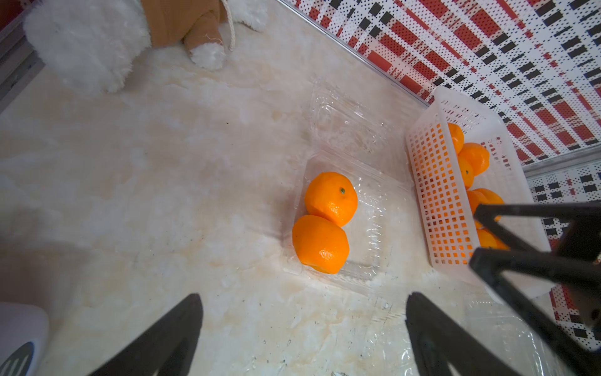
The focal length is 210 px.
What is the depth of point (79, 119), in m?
0.221
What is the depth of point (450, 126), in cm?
42.3
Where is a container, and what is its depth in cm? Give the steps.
Location: (355, 141)
Edges: (335, 284), (370, 114)
Apparent size = √((370 - 335)² + (284 - 114)²) = 174 px
True size ≈ 31.6 cm
Distance from the camera = focal length · true size / apparent size = 210 · 31.6 / 174 = 38.1 cm
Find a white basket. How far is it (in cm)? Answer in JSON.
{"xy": [451, 237], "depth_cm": 34.5}
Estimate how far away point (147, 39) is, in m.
0.238
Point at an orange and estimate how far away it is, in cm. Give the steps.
Location: (320, 242)
Edges: (292, 230), (347, 257)
Apparent size = √((347 - 292)² + (257 - 230)²) = 61 px
True size ≈ 7.4 cm
Distance from the camera = focal length · true size / apparent size = 210 · 7.4 / 61 = 25.5 cm
